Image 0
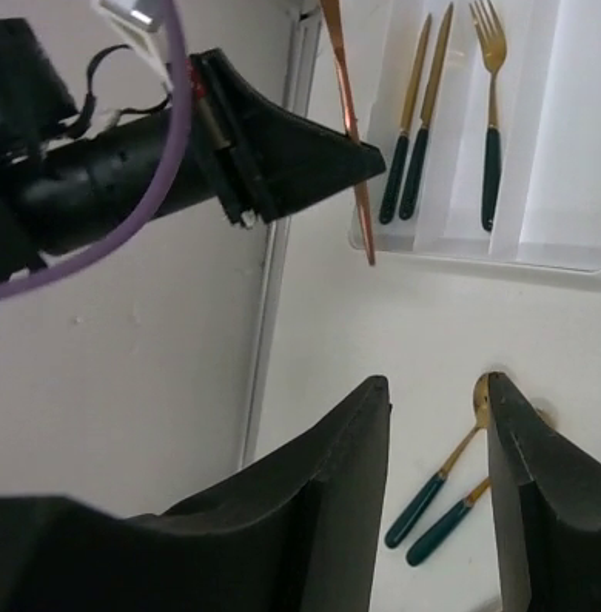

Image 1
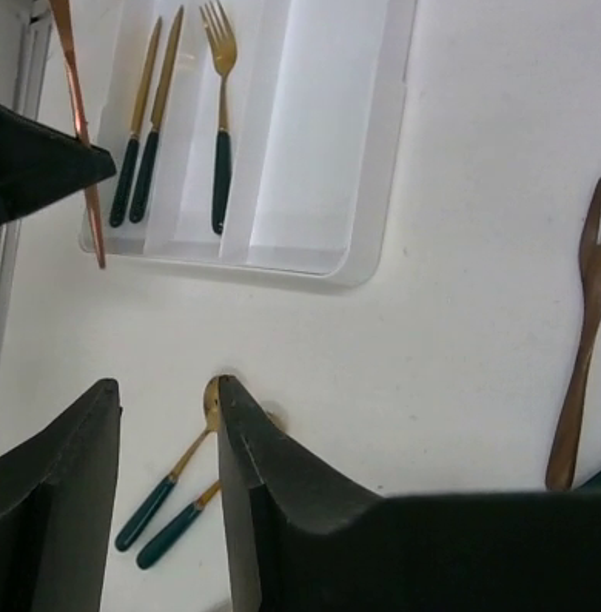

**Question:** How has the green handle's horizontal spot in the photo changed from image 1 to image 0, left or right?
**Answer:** right

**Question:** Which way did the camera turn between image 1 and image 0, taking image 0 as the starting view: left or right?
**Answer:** right

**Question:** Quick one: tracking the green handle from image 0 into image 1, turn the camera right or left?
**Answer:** left

